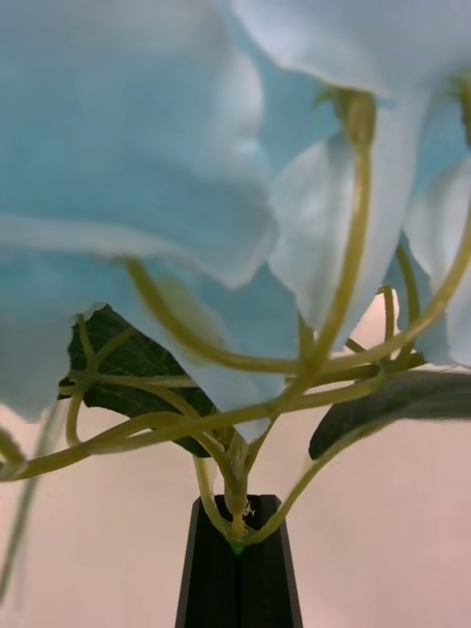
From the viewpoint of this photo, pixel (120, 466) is 24.3 centimeters away.
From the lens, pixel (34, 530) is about 26.8 centimeters away.
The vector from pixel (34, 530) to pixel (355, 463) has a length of 22.8 centimeters.
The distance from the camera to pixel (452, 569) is 17.1 centimeters.
